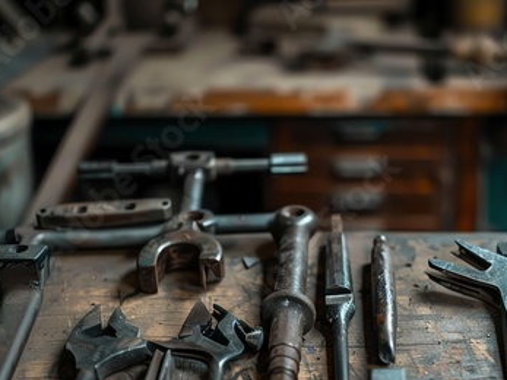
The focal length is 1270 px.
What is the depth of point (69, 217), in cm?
124.4
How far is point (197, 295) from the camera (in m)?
1.167
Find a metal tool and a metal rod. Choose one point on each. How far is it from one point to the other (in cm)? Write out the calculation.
Metal tool: at (287, 329), depth: about 107.4 cm
Metal rod: at (86, 124), depth: about 170.3 cm
Gap across the image: about 38.1 cm
Depth gap = 170.3 - 107.4 = 62.9 cm
Distance = sqrt(gap across the image^2 + depth gap^2) = sqrt(38.1^2 + 62.9^2) = 73.5 cm
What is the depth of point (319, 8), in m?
2.152
